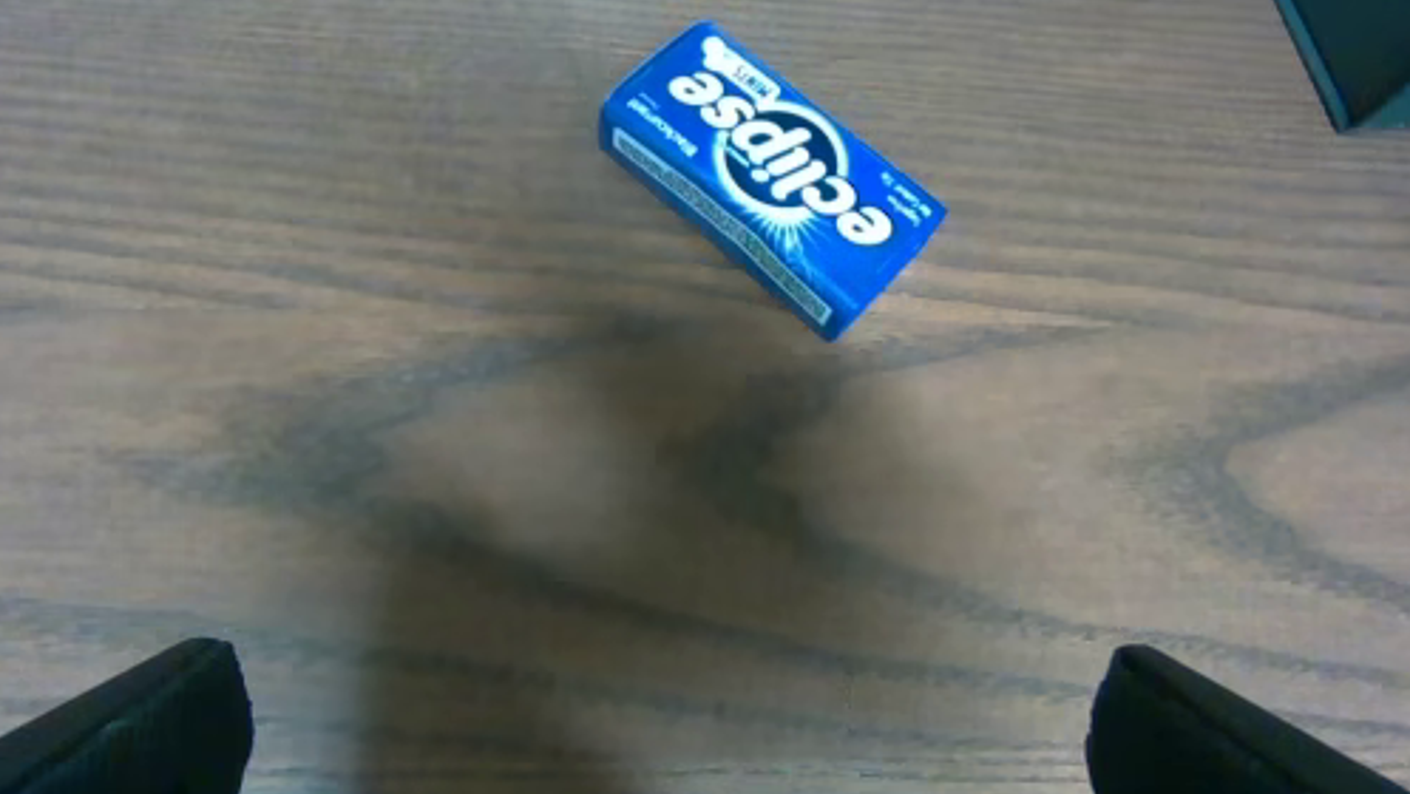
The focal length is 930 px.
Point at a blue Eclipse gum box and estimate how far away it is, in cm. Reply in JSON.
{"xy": [758, 168], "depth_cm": 20.9}
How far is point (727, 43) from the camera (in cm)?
22.1
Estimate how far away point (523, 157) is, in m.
0.233
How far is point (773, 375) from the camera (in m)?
0.216
